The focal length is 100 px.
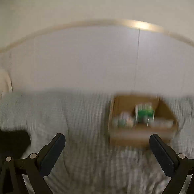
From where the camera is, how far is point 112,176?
0.817 feet

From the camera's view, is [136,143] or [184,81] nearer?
[136,143]

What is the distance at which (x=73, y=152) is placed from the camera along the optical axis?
0.34 meters

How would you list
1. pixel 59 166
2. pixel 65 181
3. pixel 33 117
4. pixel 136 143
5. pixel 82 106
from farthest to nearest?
pixel 82 106 > pixel 33 117 > pixel 136 143 > pixel 59 166 > pixel 65 181

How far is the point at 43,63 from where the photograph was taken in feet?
1.88

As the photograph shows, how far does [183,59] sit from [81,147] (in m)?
0.81

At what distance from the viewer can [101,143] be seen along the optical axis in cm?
38.7

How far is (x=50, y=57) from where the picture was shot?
0.55 m

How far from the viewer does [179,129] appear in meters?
0.39

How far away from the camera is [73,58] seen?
561mm

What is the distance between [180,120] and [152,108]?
238 millimetres

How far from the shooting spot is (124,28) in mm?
463

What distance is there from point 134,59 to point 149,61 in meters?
0.10

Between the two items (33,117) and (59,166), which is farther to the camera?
(33,117)

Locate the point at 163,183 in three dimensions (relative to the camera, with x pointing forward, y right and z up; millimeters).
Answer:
(188, 211, -281)

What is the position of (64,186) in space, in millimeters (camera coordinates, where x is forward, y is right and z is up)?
(206, -108, -259)
